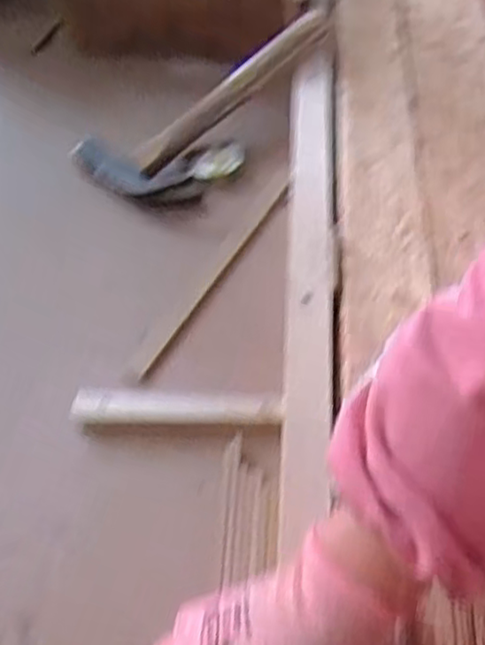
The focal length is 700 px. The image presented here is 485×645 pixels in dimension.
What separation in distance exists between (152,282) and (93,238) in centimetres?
7.0

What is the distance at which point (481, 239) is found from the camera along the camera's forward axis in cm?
57.2

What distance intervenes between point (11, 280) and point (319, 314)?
0.26m

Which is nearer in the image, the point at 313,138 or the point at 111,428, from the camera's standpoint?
the point at 111,428

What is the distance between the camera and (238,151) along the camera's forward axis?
2.212 feet

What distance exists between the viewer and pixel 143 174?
0.64m

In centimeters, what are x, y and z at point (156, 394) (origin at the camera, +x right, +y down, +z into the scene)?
(-6.2, 5.3, 51.4)

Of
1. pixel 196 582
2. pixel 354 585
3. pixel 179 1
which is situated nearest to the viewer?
pixel 354 585

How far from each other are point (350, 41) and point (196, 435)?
0.45 m

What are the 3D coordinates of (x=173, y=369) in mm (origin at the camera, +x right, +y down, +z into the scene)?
(-52, 37, 535)

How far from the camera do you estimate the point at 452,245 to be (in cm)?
56.3

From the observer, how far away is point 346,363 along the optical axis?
0.48 meters

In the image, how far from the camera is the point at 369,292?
1.722 feet

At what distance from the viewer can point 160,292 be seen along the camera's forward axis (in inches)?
22.62

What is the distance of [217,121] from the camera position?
659mm

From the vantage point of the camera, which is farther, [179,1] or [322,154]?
[179,1]

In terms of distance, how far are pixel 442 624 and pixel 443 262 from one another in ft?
0.93

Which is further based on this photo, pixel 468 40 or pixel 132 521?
pixel 468 40

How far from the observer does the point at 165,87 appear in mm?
782

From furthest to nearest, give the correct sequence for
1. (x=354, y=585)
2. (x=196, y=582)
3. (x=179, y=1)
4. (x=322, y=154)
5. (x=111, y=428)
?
(x=179, y=1) → (x=322, y=154) → (x=111, y=428) → (x=196, y=582) → (x=354, y=585)

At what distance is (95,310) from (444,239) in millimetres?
289

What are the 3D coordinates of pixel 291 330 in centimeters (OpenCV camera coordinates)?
(3.6, 0.7, 50.5)

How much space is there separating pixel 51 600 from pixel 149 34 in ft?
1.95
